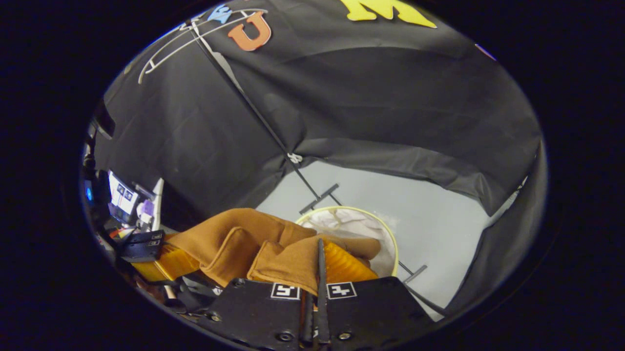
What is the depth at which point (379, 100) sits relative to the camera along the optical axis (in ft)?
1.820

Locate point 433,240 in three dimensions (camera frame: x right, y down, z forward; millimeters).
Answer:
(743, 427, 694)

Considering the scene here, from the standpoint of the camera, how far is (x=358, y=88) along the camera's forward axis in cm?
53.8

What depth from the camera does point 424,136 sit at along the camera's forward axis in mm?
624

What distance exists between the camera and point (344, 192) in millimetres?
1110

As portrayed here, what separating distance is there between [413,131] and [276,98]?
2.387 ft

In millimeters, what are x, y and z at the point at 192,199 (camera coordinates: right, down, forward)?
(-1037, 187, 1023)

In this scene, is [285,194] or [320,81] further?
[285,194]

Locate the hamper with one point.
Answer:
(351, 212)

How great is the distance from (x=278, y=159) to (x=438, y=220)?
3.982 ft

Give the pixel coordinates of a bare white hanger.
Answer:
[195, 34]

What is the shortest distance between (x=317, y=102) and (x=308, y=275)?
77.6 centimetres

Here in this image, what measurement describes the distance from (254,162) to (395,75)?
1.085m

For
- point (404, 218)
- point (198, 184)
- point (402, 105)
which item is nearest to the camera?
point (402, 105)

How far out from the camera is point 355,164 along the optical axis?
1.076 metres

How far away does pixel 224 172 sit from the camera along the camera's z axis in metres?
1.112

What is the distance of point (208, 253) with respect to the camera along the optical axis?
0.091 m

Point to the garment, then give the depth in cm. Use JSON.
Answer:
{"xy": [234, 239], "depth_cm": 10.9}

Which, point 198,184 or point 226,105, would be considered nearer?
point 226,105

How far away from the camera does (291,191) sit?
1.296 meters

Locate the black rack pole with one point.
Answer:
(257,112)
